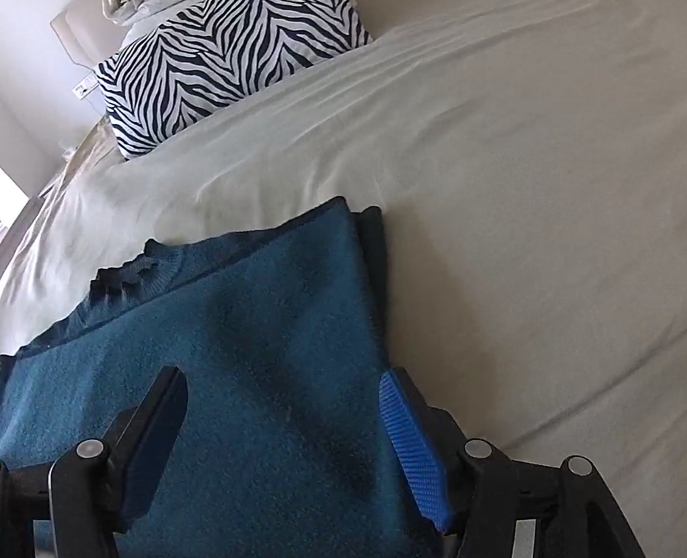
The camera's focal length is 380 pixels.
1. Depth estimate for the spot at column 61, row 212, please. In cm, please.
66.2
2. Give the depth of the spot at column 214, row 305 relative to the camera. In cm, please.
27.4
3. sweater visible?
yes
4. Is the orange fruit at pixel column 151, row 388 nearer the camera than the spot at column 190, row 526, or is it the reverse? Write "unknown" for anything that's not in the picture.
unknown
